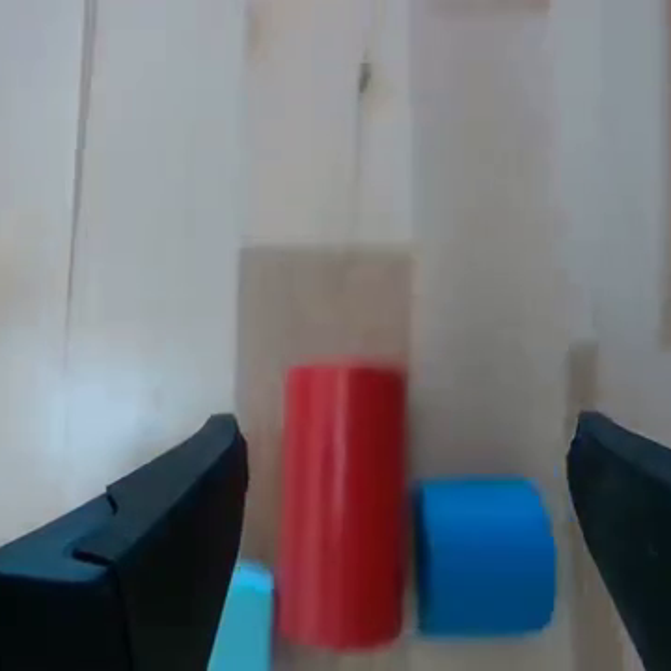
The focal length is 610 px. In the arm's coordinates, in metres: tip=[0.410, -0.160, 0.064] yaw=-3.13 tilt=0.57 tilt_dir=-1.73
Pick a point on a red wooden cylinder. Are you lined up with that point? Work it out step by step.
Red wooden cylinder: pixel (343, 502)
Going straight down, the gripper lands at: (385, 451)
Gap right in the picture ≈ -0.009 m
Gap up in the picture ≈ -0.011 m
Picture right, in the arm's axes = (cos(yaw), sin(yaw)) = (cos(-3.13), sin(-3.13)) = (-1.000, -0.012)
Picture up, in the arm's axes = (-sin(yaw), cos(yaw)) = (0.012, -1.000)
Move = gap right × picture right + gap up × picture up = -0.009 × (-1.000, -0.012) + (-0.011) × (0.012, -1.000) = (0.009, 0.011) m
Goal = tip + move = (0.410, -0.160) + (0.009, 0.011) = (0.419, -0.149) m
Distance to move = √(0.009² + 0.011²) = 0.014 m
Lined up (within 0.02 m)? 0.014 < 0.02, so yes
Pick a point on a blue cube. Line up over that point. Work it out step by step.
Blue cube: pixel (483, 556)
Going straight down, the gripper lands at: (385, 451)
Gap right in the picture ≈ 0.025 m
Gap up in the picture ≈ -0.023 m
Picture right, in the arm's axes = (cos(yaw), sin(yaw)) = (cos(-3.13), sin(-3.13)) = (-1.000, -0.012)
Picture up, in the arm's axes = (-sin(yaw), cos(yaw)) = (0.012, -1.000)
Move = gap right × picture right + gap up × picture up = 0.025 × (-1.000, -0.012) + (-0.023) × (0.012, -1.000) = (-0.025, 0.023) m
Goal = tip + move = (0.410, -0.160) + (-0.025, 0.023) = (0.385, -0.137) m
Distance to move = √((-0.025)² + 0.023²) = 0.034 m
Lined up before moving (within 0.02 m)? 0.034 ≥ 0.02, so no
